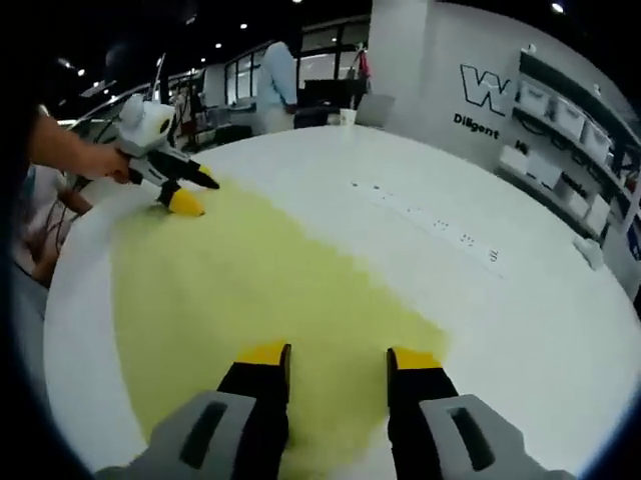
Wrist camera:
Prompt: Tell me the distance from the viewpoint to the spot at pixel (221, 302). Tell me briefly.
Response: Depth: 138 mm.

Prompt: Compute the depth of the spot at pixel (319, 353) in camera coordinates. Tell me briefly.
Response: It's roughly 117 mm from the lens.

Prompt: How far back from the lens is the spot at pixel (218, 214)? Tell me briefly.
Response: Close to 235 mm.

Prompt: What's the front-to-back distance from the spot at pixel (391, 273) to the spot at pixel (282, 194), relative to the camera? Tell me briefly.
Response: Approximately 100 mm.

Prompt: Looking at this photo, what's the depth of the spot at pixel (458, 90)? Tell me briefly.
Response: Close to 1463 mm.

